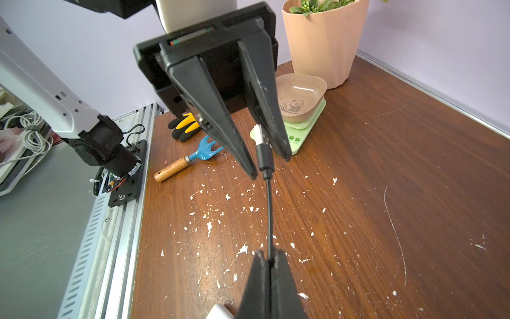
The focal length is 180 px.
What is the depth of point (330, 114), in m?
0.453
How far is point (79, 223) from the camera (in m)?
0.417
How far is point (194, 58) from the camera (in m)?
0.118
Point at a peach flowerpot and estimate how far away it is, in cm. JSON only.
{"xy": [324, 34], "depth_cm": 39.0}
